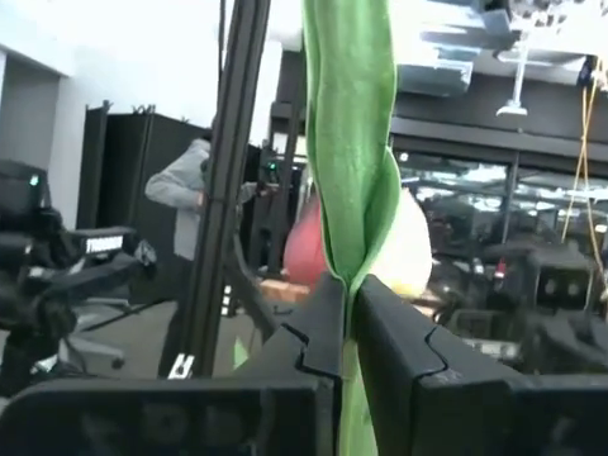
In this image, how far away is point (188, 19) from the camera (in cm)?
420.5

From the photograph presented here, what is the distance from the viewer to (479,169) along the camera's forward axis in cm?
455.8

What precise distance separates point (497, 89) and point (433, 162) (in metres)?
1.059

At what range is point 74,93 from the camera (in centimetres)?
434.8

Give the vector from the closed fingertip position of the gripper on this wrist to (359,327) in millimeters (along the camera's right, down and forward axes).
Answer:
(-2, 5, -16)

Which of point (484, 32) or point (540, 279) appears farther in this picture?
point (484, 32)

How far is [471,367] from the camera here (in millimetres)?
60

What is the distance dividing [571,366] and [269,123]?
4.231 meters

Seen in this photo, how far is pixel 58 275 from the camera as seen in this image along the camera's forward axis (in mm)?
579

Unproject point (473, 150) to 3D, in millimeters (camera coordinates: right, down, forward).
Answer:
(1905, -877, 4553)

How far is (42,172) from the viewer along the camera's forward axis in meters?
0.514

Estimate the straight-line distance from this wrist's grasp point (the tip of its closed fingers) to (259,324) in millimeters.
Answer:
410

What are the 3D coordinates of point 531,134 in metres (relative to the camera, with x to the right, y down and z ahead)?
(2.501, -1.024, 4.410)

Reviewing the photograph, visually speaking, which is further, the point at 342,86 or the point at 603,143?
the point at 603,143

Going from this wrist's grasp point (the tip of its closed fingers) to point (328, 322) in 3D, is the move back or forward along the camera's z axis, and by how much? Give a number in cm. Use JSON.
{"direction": "back", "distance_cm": 3.3}

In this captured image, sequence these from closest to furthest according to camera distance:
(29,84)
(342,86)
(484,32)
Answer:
(342,86), (484,32), (29,84)

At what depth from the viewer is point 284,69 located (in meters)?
4.292

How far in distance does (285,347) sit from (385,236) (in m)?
0.047

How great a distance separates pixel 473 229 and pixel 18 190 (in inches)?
180.95

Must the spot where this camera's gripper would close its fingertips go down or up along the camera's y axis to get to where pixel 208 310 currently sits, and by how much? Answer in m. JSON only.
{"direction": "down", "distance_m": 0.082}

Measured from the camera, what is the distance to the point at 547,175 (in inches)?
171.16

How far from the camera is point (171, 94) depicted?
13.701 ft

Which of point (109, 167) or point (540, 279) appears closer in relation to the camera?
point (540, 279)

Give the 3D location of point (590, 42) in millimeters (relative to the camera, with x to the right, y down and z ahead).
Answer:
(2450, -1583, 3383)

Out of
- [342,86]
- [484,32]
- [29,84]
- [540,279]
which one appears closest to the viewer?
[342,86]

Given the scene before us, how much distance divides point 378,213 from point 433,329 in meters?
0.039

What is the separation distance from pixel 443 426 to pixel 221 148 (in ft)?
1.579
